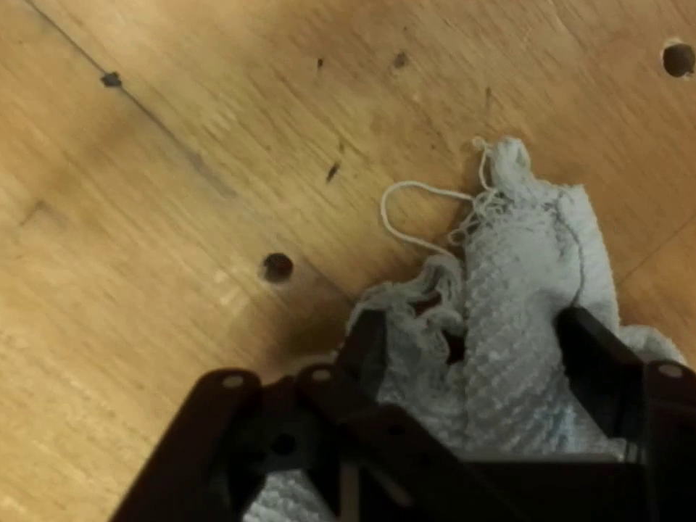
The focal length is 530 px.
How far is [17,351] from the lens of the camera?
166mm

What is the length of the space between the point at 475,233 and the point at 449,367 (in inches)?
1.58

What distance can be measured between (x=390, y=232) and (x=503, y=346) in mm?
47

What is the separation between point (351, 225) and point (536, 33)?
0.249 ft

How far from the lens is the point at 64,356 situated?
0.17 m

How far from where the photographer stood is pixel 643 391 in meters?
0.11

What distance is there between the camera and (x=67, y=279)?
0.16 metres

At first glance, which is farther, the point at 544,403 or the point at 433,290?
the point at 433,290

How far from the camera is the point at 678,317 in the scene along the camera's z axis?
0.17 metres

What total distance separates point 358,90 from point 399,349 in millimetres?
76

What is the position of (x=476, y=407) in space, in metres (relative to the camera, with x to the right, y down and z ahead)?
(0.035, 0.040, 0.142)

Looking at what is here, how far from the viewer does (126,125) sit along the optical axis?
15.3 centimetres

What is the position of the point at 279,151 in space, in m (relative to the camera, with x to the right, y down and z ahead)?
(-0.020, -0.032, 0.155)

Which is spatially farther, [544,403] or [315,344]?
[315,344]

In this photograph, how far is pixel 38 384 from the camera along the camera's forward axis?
16.9cm

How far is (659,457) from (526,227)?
7.9 centimetres

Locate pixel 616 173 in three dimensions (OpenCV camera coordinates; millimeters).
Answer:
(81, -26, 157)

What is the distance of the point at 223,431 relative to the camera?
100mm

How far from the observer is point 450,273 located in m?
0.16

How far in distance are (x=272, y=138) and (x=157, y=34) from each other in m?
0.04
